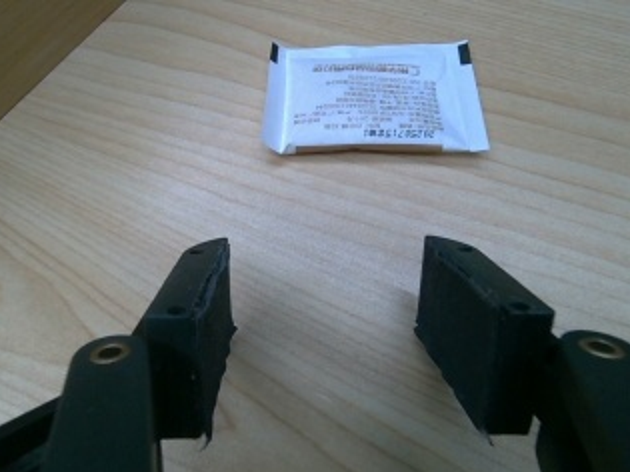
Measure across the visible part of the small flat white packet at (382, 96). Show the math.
True size ≈ 6.8 cm
Opposite edges: (266, 98), (478, 95)
Size in pixels = sqrt((478 - 266)^2 + (98 - 95)^2) = 212 px
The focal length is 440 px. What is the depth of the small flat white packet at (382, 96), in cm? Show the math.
Distance = focal length * true size / size in pixels = 440 * 6.8 / 212 = 14.1 cm
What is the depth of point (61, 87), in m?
0.161
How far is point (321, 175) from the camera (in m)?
0.132
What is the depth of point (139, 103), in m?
0.154
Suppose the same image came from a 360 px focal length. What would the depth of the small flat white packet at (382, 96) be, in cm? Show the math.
Distance = focal length * true size / size in pixels = 360 * 6.8 / 212 = 11.5 cm
